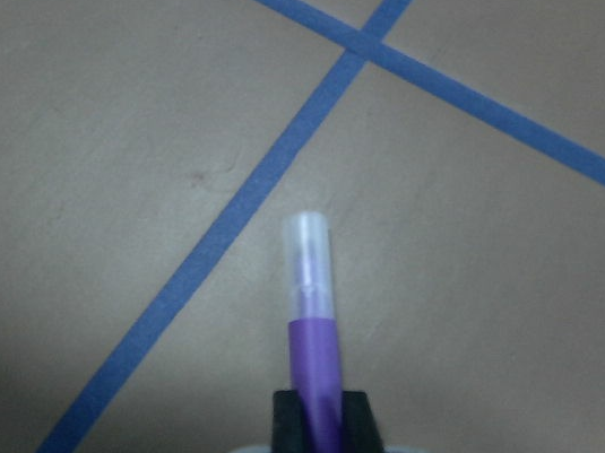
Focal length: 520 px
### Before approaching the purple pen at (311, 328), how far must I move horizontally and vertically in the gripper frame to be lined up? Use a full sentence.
To center the purple pen at (311, 328) on the tool axis, the gripper moves 0.4 cm to the left and 2.5 cm up.

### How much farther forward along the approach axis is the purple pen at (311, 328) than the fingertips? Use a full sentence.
Along the tool axis, the purple pen at (311, 328) sits beyond the tool tip by 0.9 cm.

